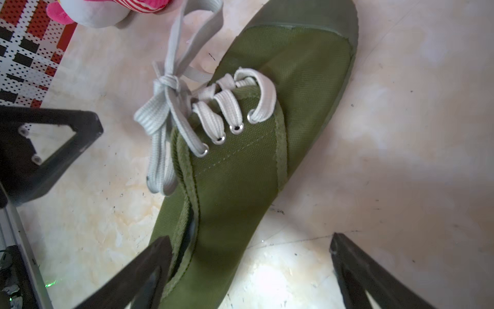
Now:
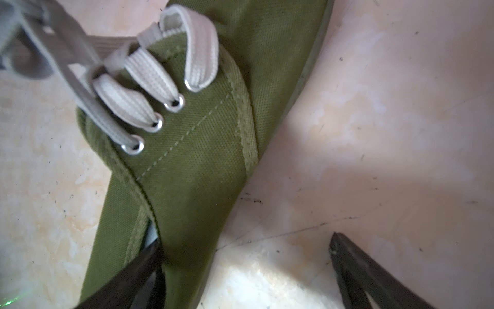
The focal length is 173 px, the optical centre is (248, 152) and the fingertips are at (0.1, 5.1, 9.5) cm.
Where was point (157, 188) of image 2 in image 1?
[206, 186]
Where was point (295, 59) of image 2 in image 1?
[320, 111]
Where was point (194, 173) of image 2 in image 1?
[238, 180]
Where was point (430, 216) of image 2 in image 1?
[421, 235]
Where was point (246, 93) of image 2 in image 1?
[284, 132]
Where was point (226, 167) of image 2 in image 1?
[264, 181]
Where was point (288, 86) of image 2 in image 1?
[313, 130]
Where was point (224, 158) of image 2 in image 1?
[263, 174]
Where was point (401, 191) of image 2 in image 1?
[397, 212]
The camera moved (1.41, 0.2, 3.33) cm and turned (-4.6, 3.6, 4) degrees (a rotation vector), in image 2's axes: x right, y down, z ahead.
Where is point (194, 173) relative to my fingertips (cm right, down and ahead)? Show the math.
Same point in image 1: (238, 180)
Lens distortion: small
With the camera's turn undone = (238, 180) rotated by (4.6, -3.6, -4) degrees = (229, 167)
Parallax in x = 229 - 194 = 35 px
Pixels from centre = 229 - 248 = -19 px
Depth = (focal length * move right - pixels from centre * move ahead) / parallax = (173 * 1.41 - (-19) * 3.33) / 35 = (243.93 - (-63.27)) / 35 = 307.2 / 35 = 8.8 cm
Right of the camera = (x - centre x) * depth / focal length = (194 - 248) * 8.8 / 173 = -2.7 cm
Down from the camera = (y - centre y) * depth / focal length = (173 - 152) * 8.8 / 173 = 1.1 cm
Offset = (right, down, depth) - fingertips = (-2.7, 1.1, 8.8) - (0.1, 5.1, 9.5) = (-2.8, -4.0, -0.7) cm
Between the fingers? no
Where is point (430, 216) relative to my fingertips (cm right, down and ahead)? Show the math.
Same point in image 1: (421, 235)
Lens distortion: small
With the camera's turn undone = (421, 235) rotated by (4.6, -3.6, -4) degrees = (400, 204)
Parallax in x = 400 - 430 = -30 px
Pixels from centre = 400 - 248 = 152 px
Depth = (focal length * move right - pixels from centre * move ahead) / parallax = (173 * 1.41 - 152 * 3.33) / (-30) = (243.93 - 506.16) / (-30) = -262.23 / (-30) = 8.7 cm
Right of the camera: about 9.2 cm
Down from the camera: about 3.0 cm
Offset = (right, down, depth) - fingertips = (9.2, 3.0, 8.7) - (0.1, 5.1, 9.5) = (9.1, -2.1, -0.8) cm
Between the fingers? no
